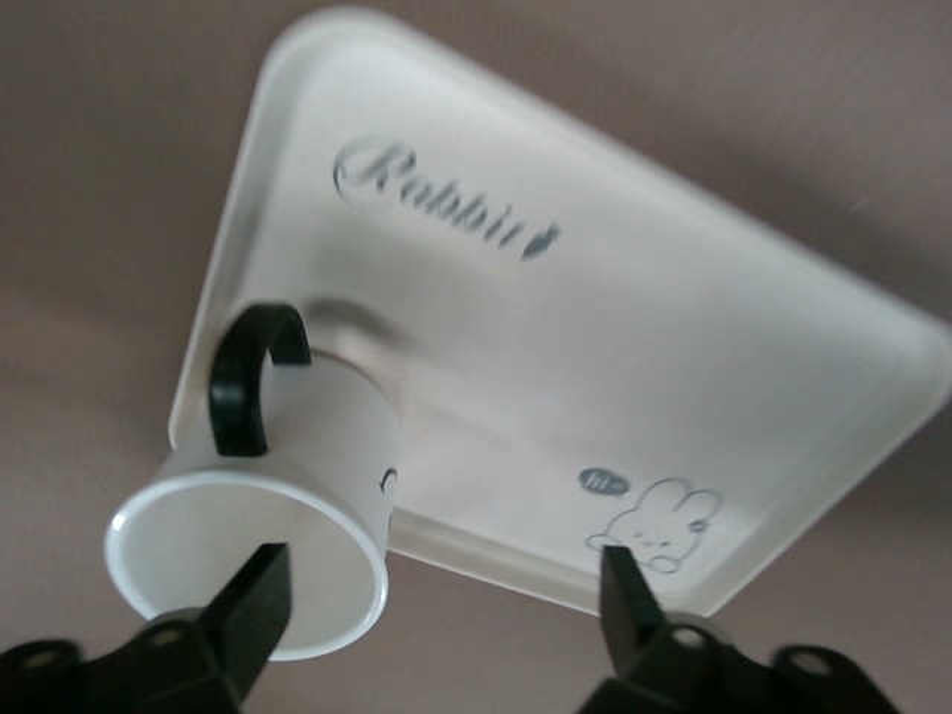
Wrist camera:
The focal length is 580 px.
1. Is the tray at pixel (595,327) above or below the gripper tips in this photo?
The tray at pixel (595,327) appears above the gripper tips in the photo.
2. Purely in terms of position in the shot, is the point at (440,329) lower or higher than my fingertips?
In the shot, the point at (440,329) appears higher than the fingertips.
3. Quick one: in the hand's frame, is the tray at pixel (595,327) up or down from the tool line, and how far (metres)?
It's 0.070 m up in the gripper's frame.
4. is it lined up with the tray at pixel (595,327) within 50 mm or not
No
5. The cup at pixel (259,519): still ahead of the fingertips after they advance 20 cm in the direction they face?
No
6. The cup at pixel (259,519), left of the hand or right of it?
For the cup at pixel (259,519), it's left.
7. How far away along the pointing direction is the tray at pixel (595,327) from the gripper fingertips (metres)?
0.086 m.
